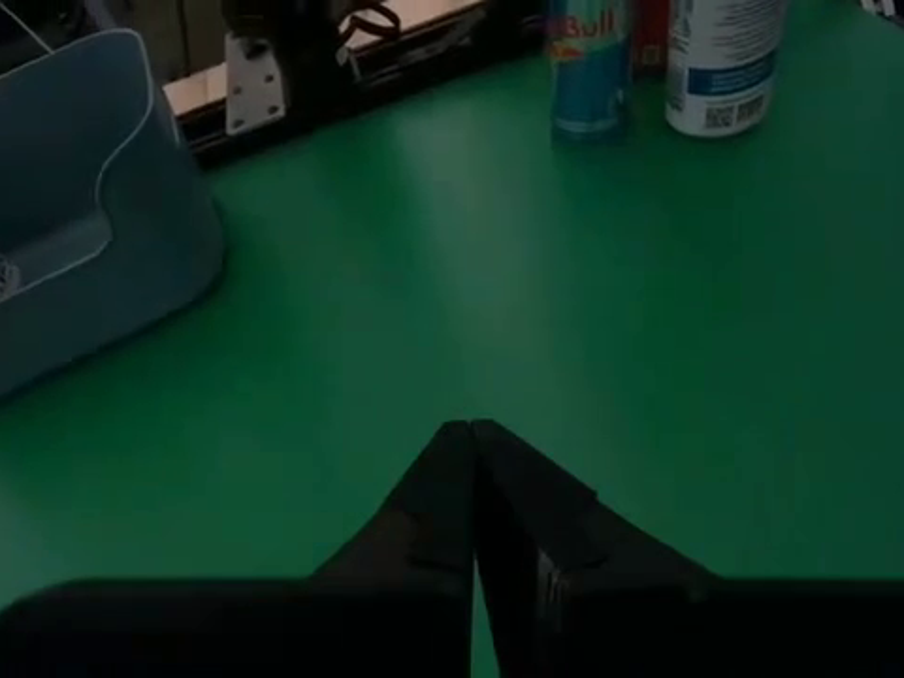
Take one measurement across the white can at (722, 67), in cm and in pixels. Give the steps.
True span ≈ 5.7 cm
Opposite edges: (668, 63), (775, 71)
Apparent span = sqrt((775 - 668)^2 + (71 - 63)^2) = 107 px
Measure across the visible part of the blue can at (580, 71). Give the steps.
True span ≈ 4.6 cm
Opposite edges: (552, 71), (629, 71)
Apparent span = 629 - 552 = 77 px
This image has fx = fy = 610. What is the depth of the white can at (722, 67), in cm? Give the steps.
Distance from the camera = focal length * true span / apparent span = 610 * 5.7 / 107 = 32.5 cm
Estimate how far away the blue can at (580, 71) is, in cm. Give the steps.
Distance from the camera = focal length * true span / apparent span = 610 * 4.6 / 77 = 36.4 cm
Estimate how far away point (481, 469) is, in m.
0.085
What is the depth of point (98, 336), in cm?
38.3
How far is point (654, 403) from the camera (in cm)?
27.8
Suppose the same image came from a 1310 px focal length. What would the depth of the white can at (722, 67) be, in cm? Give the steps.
Distance from the camera = focal length * true span / apparent span = 1310 * 5.7 / 107 = 69.8 cm
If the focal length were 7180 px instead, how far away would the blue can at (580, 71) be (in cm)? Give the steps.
Distance from the camera = focal length * true span / apparent span = 7180 * 4.6 / 77 = 428.9 cm
